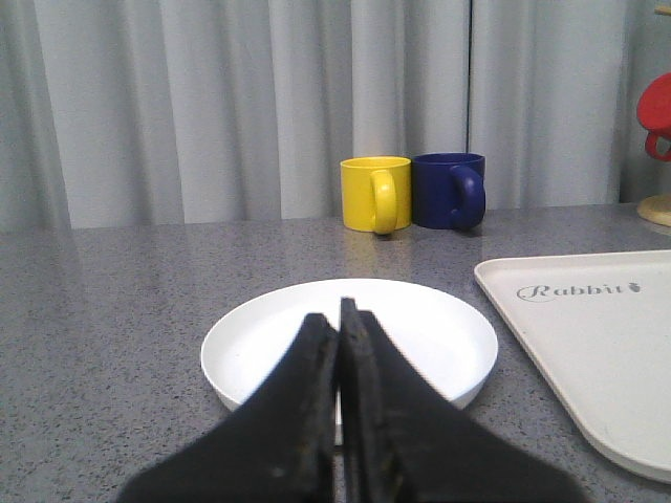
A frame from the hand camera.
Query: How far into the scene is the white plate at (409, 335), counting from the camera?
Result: Roughly 0.363 m.
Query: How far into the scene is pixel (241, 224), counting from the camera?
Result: Roughly 0.696 m.
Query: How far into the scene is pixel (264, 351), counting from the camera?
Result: Roughly 0.355 m.
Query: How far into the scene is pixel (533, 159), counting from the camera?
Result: Roughly 0.700 m.
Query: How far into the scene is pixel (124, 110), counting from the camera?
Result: Roughly 0.689 m.
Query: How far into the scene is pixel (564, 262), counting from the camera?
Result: Roughly 0.462 m.
